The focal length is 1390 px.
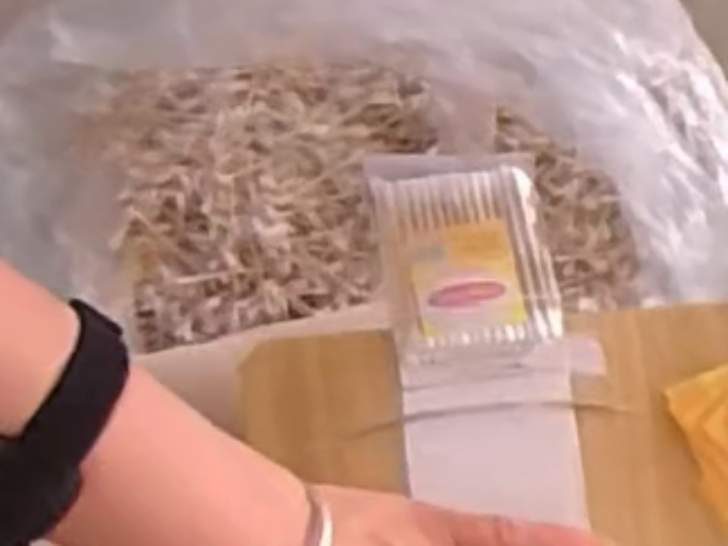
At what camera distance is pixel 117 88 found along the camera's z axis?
962mm

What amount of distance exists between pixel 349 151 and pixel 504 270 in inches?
16.75

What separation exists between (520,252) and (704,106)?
465 mm

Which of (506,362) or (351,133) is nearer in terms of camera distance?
(506,362)

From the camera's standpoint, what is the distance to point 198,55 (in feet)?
3.126

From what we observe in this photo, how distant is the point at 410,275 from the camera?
1.687 ft

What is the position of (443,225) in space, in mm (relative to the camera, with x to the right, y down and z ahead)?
(30, -18, 522)

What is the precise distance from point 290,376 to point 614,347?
11.9 cm

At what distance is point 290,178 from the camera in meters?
0.921

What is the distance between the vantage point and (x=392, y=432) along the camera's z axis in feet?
1.670

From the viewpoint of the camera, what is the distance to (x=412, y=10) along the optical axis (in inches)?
35.71

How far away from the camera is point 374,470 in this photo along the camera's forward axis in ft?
1.661

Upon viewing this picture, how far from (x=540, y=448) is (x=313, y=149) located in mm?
460

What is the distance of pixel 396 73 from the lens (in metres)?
0.920

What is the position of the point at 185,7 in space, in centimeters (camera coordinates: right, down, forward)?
(-12.4, -18.4, 95.4)

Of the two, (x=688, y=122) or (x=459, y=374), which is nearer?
(x=459, y=374)

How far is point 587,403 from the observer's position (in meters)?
0.504

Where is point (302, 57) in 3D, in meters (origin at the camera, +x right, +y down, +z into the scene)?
(-0.042, -0.146, 0.937)

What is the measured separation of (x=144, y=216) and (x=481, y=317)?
45.6 centimetres

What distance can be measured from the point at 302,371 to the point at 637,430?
123 millimetres
